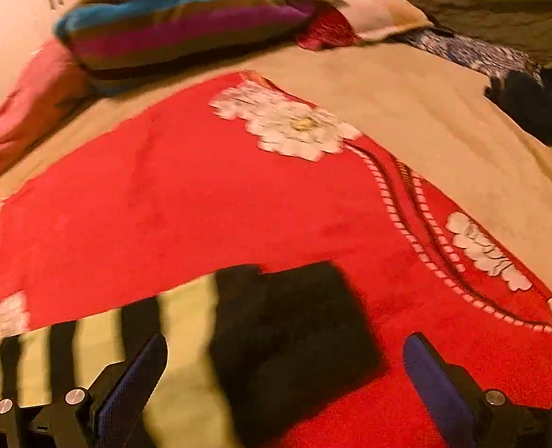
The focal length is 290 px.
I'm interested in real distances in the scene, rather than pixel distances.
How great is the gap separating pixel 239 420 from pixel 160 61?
63.5 centimetres

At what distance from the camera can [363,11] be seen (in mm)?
539

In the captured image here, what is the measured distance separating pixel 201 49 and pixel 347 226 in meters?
0.525

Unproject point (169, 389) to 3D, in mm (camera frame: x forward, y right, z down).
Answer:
(131, -58, 87)

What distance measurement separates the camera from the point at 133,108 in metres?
0.484

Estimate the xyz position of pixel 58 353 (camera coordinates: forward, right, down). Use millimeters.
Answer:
(172, -178, 99)

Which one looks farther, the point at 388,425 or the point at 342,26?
the point at 342,26

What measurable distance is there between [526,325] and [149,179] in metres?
0.365

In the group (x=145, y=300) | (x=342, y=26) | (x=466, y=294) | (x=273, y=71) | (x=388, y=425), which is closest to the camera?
(x=388, y=425)

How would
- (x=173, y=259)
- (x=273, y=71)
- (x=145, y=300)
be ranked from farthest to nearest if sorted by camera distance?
(x=273, y=71) > (x=173, y=259) > (x=145, y=300)

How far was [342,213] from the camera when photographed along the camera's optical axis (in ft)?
0.754

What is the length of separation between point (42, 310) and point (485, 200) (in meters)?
0.438

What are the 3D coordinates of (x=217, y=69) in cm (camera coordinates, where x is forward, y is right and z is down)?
(52.6, -11.8, -31.4)

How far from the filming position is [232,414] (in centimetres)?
12.5

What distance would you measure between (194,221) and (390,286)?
0.166 metres

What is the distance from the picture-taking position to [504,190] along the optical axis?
230 mm

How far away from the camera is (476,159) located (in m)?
0.262

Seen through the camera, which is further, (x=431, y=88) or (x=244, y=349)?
(x=431, y=88)

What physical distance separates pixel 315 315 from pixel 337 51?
569 mm

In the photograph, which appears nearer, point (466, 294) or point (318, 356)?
point (318, 356)

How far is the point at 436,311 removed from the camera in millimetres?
162

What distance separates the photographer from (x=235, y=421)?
123 millimetres

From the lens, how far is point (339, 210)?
23.2 cm
